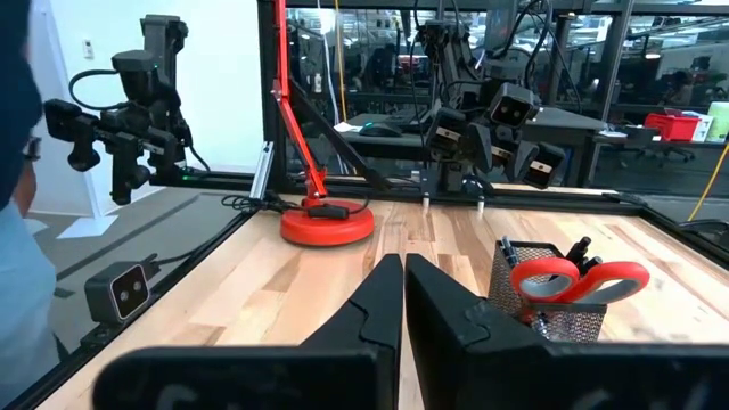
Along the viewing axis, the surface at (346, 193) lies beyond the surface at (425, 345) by 0.7 meters.
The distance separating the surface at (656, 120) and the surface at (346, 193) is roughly 2.3 meters.
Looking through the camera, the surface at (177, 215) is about 0.7 meters away.
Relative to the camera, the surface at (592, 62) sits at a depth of 3.3 meters.
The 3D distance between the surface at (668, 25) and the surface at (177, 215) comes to 4.1 meters.
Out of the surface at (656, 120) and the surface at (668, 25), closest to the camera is the surface at (656, 120).
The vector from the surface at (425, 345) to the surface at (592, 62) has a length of 4.0 meters.
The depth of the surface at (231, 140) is 3.4 meters.
